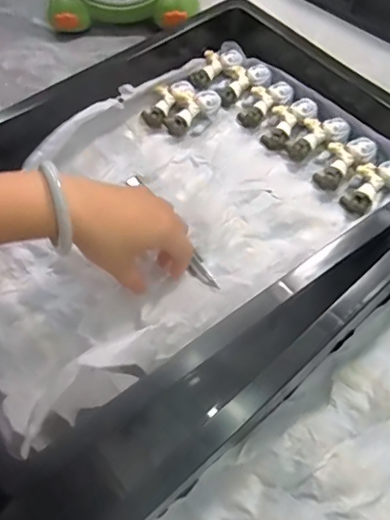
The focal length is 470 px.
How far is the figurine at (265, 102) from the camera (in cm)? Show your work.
Edges: (238, 120), (288, 83)
Physical span ≈ 6.7 cm
Span in pixels = √((288 − 238)² + (120 − 83)²) = 62 px
Depth = focal length × physical span / span in pixels = 470 × 6.7 / 62 = 50.8 cm
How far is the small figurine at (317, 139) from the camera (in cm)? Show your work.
Edges: (287, 153), (348, 124)
Physical span ≈ 6.8 cm
Span in pixels = √((348 − 287)² + (153 − 124)²) = 68 px
Depth = focal length × physical span / span in pixels = 470 × 6.8 / 68 = 47.0 cm
